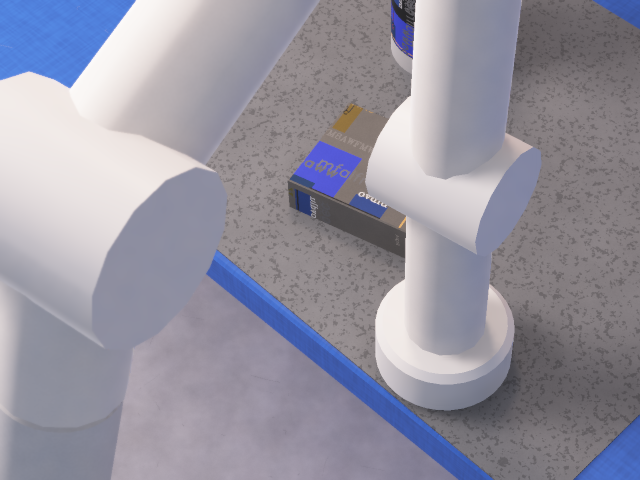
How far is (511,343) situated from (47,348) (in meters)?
0.431

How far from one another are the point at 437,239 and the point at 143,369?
2.978 ft

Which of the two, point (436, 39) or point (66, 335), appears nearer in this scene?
point (66, 335)

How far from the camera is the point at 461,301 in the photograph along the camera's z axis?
0.788 m

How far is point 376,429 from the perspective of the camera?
1557 millimetres

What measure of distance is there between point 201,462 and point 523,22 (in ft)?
2.238

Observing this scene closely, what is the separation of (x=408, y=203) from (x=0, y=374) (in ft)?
0.995

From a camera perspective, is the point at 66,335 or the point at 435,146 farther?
the point at 435,146

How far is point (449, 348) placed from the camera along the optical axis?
2.700 feet

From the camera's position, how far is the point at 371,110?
0.988 m

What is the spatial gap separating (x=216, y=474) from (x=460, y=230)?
867 mm

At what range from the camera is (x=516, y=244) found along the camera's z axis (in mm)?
917

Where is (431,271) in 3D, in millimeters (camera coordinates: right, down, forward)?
(57, 16, 771)

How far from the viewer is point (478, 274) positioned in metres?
0.777

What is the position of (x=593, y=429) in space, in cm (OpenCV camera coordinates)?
(15.1, 10.5, 83.6)

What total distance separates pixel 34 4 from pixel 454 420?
1.448ft

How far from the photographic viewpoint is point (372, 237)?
0.914m

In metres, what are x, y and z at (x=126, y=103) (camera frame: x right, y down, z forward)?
(-0.055, -0.039, 0.430)

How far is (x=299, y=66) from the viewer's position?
3.328 feet

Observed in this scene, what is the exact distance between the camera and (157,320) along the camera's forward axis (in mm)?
446

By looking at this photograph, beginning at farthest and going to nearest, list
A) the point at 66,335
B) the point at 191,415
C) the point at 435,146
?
the point at 191,415
the point at 435,146
the point at 66,335

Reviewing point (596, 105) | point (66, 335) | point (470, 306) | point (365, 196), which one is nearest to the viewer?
point (66, 335)
